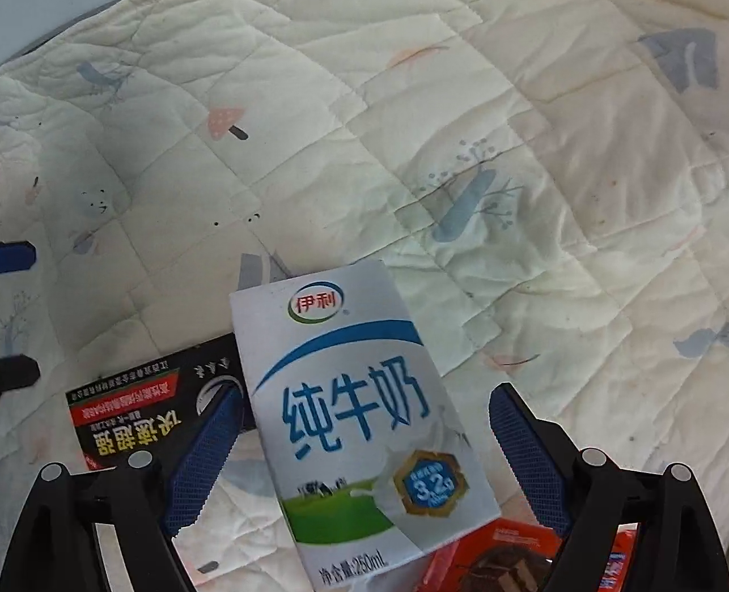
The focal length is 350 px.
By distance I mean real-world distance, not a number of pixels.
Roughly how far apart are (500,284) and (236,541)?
0.189 meters

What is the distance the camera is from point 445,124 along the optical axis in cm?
16.0

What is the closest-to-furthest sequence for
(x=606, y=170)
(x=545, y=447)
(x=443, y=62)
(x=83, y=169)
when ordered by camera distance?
(x=545, y=447) < (x=606, y=170) < (x=443, y=62) < (x=83, y=169)

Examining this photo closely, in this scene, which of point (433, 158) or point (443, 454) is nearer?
point (443, 454)

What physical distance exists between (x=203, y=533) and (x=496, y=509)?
136 mm

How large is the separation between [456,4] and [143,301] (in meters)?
0.233

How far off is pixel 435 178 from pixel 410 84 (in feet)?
0.175

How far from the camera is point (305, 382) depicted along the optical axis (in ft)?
0.352

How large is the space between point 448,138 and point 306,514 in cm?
17.3

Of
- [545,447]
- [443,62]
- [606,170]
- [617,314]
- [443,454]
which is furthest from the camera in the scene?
[617,314]

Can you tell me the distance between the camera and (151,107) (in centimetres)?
17.7

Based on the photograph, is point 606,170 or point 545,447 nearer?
point 545,447

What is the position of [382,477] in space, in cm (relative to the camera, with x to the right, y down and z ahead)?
(0.5, 5.4, 9.4)

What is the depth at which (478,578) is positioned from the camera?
0.105 m

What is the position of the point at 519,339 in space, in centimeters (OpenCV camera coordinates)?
(8.1, 2.3, 17.0)

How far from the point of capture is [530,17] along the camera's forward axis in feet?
0.387

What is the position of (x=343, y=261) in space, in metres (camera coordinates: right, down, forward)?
(-0.011, -0.018, 0.178)

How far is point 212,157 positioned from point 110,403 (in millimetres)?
150

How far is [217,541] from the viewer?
0.128m

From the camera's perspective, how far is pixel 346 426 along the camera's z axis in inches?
3.99

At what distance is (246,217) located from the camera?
0.185 meters

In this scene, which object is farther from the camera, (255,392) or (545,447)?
(255,392)

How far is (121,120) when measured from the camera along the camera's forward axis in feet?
0.594
